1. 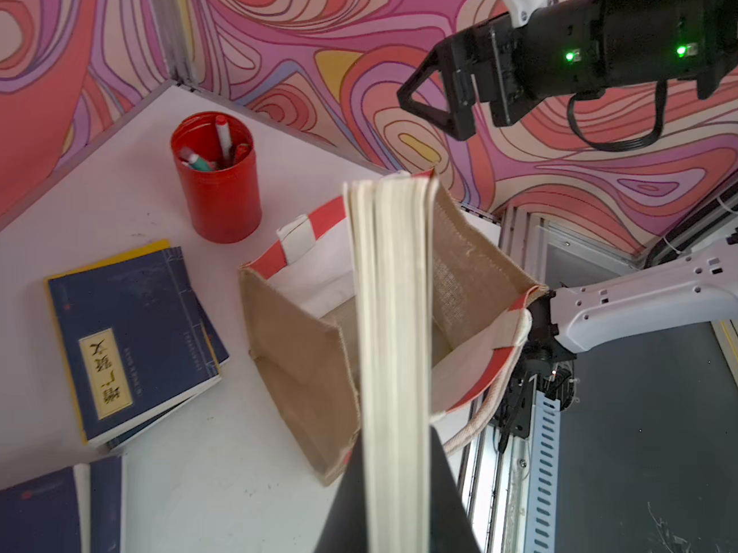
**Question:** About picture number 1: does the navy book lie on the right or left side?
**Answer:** left

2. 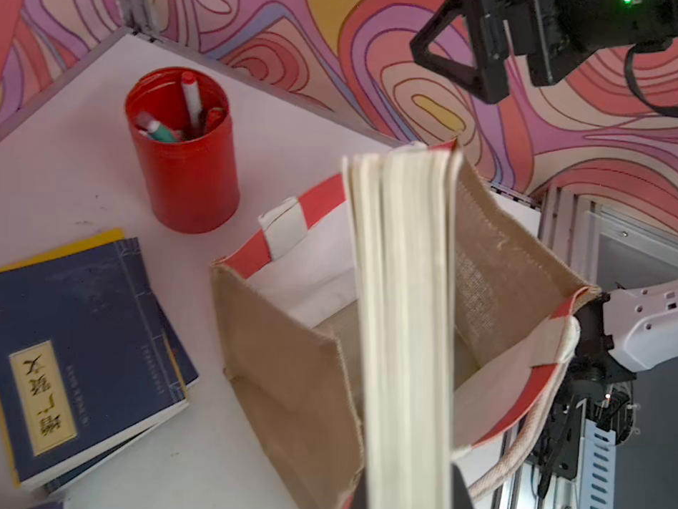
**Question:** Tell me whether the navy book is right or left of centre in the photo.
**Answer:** left

